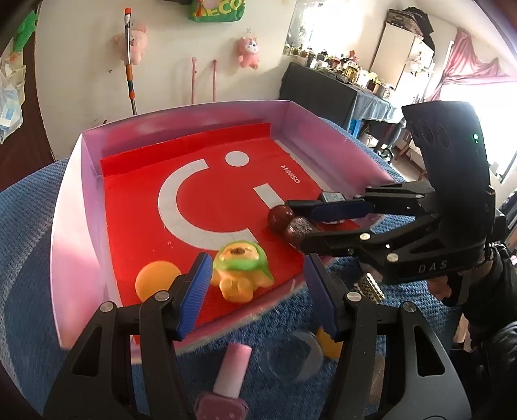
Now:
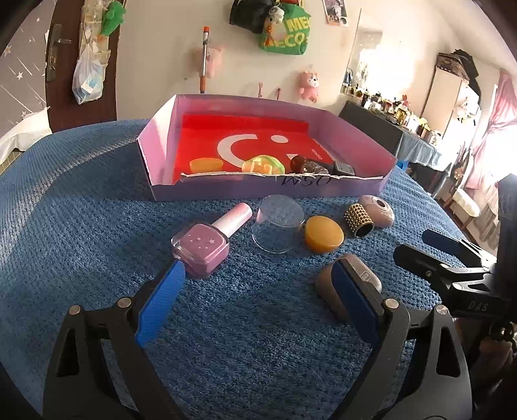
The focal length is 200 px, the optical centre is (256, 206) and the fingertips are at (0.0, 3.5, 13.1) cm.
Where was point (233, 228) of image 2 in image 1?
[241, 382]
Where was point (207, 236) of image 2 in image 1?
[225, 412]
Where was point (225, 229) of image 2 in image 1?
[234, 391]
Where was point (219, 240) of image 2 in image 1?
[239, 410]
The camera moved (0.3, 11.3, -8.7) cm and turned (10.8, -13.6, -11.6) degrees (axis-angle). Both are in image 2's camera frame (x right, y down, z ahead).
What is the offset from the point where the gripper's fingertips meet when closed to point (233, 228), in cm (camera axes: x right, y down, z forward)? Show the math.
In image 1: (241, 382)
Lens distortion: too large to triangulate
Depth ≈ 16.0 cm
Right of the camera = (x − centre x) × depth / focal length = (233 − 256) × 16.0 / 200 = -1.8 cm
Down from the camera = (y − centre y) × depth / focal length = (228 − 206) × 16.0 / 200 = 1.8 cm
Offset = (right, down, depth) − fingertips = (-1.8, 1.8, 16.0) − (0.0, 3.5, 13.1) = (-1.8, -1.7, 2.9) cm
If I closed now, would that point be between the fingertips? no
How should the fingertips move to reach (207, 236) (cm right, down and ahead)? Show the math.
In image 1: (225, 412)
Lens distortion: too large to triangulate
Depth ≈ 14.0 cm
Right of the camera = (x − centre x) × depth / focal length = (207 − 256) × 14.0 / 200 = -3.4 cm
Down from the camera = (y − centre y) × depth / focal length = (236 − 206) × 14.0 / 200 = 2.1 cm
Offset = (right, down, depth) − fingertips = (-3.4, 2.1, 14.0) − (0.0, 3.5, 13.1) = (-3.4, -1.4, 0.9) cm
If I closed now, would that point be between the fingertips? maybe
